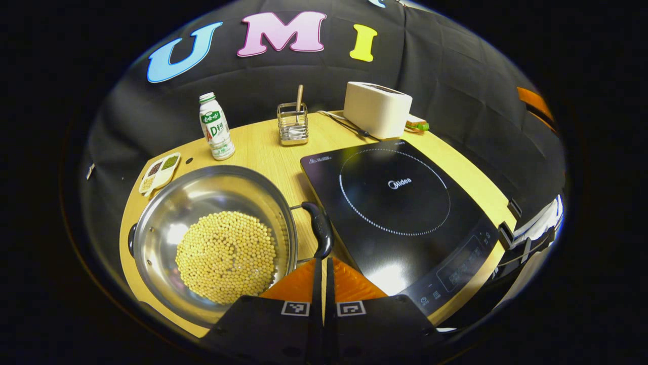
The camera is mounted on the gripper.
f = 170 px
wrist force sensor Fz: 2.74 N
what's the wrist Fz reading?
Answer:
2.74 N
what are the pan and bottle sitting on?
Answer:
a light wooden table
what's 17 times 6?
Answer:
102
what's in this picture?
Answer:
A fisheye view of a table with a metal pan full of small yellowish balls, a black induction cooktop, a white and green bottle, a wire holder and a white toaster-like box, with gripper fingers at the bottom.
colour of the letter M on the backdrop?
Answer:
pink
Measure how much further back the white toaster near x=377, y=109 is relative to pixel x=409, y=255.
Answer:
20.2 cm.
what is distance of pixel x=235, y=185 to the camera
Answer:
About 24.3 cm from the camera.
